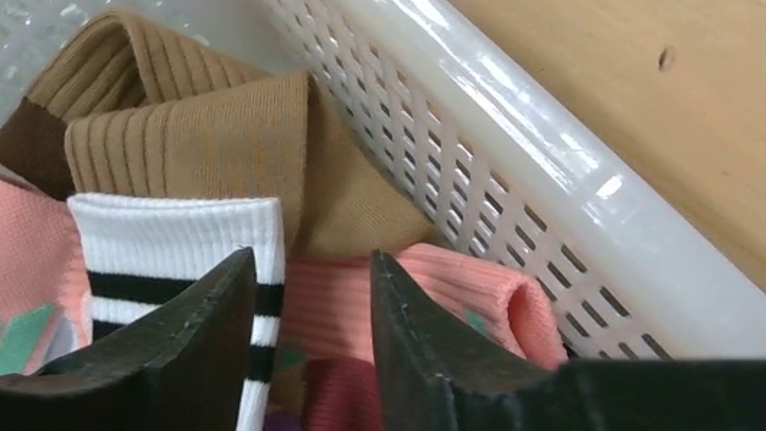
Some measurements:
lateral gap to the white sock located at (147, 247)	Left: 0.050 meters.
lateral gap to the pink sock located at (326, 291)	Right: 0.004 meters.
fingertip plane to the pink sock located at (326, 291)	0.013 meters.
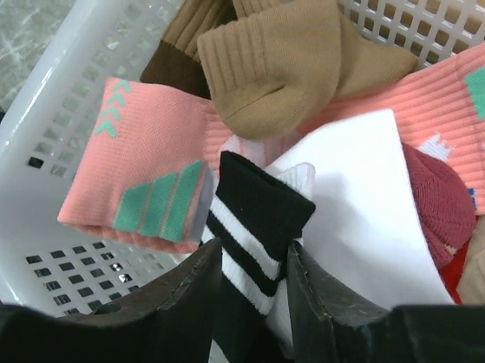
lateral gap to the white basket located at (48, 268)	Left: 0.118 meters.
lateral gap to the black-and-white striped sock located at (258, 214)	Right: 0.003 meters.
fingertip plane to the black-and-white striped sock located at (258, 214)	0.016 meters.
